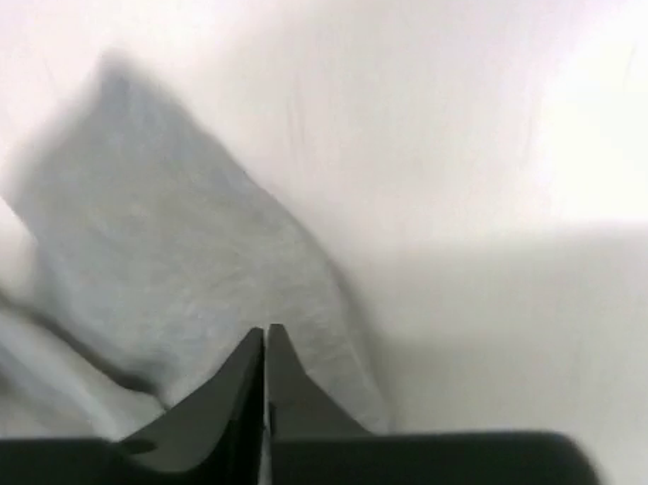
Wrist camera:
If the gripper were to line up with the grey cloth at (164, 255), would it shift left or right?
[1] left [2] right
1
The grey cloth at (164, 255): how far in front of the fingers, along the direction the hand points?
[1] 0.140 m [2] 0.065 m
2
